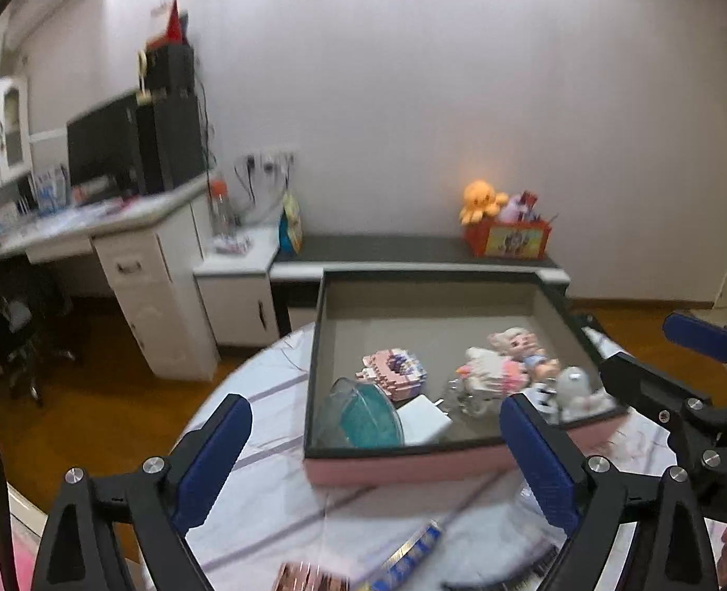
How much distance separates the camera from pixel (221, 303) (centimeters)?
roughly 111.5 centimeters

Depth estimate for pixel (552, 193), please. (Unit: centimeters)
roughly 125.7 centimeters

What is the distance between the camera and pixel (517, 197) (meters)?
roughly 1.138 meters

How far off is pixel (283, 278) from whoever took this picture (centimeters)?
roughly 108.4 centimeters

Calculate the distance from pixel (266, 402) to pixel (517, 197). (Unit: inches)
roughly 47.7 inches

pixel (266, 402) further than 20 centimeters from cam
yes

